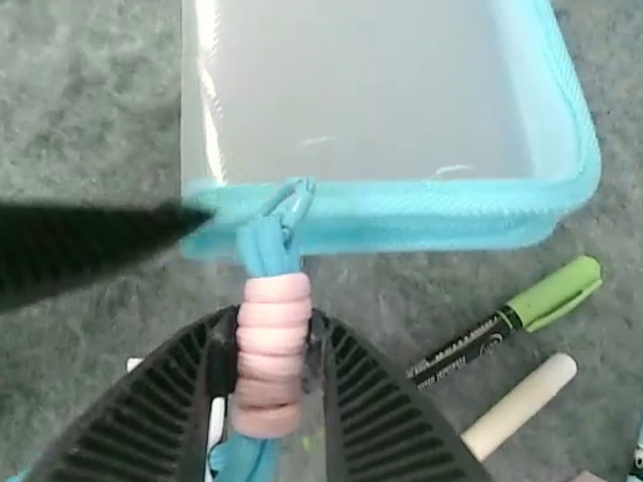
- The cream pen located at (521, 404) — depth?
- Around 23.0 cm
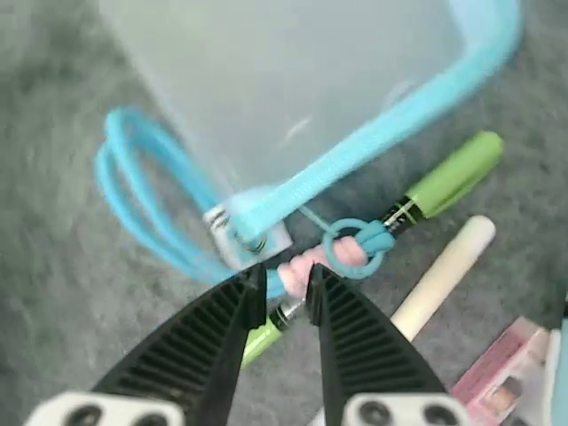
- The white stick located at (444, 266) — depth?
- Around 16.6 cm
